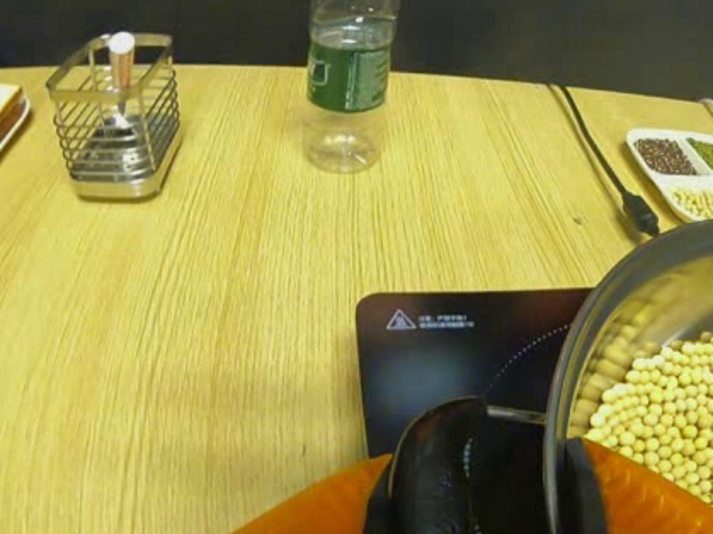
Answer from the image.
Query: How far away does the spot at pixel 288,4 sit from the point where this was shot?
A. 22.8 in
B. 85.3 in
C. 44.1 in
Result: A. 22.8 in
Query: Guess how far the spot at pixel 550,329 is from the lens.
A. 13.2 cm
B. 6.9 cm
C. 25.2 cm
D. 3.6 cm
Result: C. 25.2 cm
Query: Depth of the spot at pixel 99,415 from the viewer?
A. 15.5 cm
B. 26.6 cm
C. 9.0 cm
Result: B. 26.6 cm
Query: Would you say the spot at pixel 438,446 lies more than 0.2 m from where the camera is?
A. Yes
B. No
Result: B. No
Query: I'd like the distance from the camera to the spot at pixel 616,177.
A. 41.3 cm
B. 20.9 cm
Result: A. 41.3 cm
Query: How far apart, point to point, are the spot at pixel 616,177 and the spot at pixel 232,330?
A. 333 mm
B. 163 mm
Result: A. 333 mm
